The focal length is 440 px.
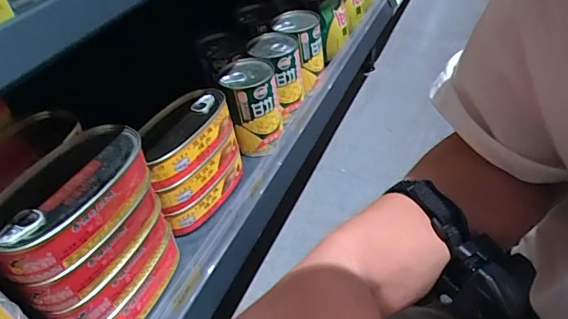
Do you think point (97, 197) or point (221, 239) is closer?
point (97, 197)

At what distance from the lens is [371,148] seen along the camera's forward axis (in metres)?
0.895

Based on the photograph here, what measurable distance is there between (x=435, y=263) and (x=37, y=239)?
0.867 ft

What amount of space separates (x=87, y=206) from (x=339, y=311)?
216mm

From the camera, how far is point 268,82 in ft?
1.814

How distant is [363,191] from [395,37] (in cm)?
58.8

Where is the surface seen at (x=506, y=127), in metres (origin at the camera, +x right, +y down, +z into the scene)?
(0.148, -0.021, 0.293)

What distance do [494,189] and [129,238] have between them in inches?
11.72

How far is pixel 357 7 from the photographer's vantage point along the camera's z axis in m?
0.815

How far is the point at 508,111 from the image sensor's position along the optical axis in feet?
0.933

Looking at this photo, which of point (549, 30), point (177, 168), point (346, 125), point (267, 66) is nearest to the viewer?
point (549, 30)

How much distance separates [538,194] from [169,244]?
34.1 centimetres

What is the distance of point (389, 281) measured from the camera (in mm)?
248

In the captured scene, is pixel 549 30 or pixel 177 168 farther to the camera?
pixel 177 168

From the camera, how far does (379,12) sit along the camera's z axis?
36.12 inches

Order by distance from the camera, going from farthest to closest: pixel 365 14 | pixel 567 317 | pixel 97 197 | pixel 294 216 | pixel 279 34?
pixel 365 14
pixel 294 216
pixel 279 34
pixel 97 197
pixel 567 317

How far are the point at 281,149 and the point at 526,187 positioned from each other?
0.334 metres

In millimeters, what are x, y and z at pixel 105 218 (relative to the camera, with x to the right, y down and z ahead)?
(-141, 47, 347)

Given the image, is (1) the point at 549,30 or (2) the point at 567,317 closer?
(1) the point at 549,30

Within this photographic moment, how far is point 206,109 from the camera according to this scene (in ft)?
1.691

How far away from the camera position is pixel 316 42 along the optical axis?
669 mm

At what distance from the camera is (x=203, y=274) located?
0.472m

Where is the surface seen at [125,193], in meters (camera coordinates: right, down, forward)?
(-0.130, 0.028, 0.363)
